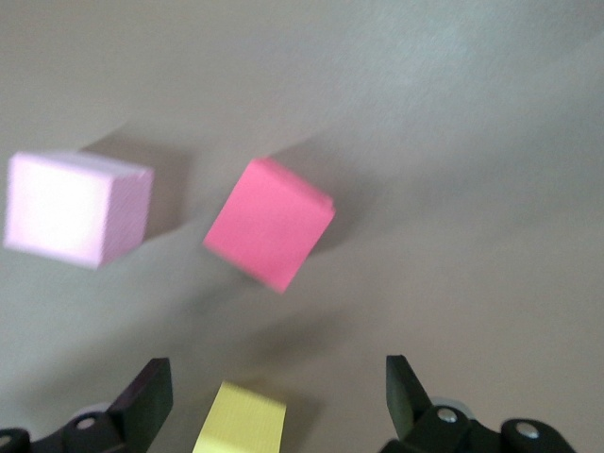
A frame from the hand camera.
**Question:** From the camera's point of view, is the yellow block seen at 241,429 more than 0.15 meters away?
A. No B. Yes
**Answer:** B

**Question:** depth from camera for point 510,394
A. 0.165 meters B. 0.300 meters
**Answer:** B

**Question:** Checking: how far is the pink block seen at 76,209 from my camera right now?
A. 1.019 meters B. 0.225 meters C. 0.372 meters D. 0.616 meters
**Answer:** B

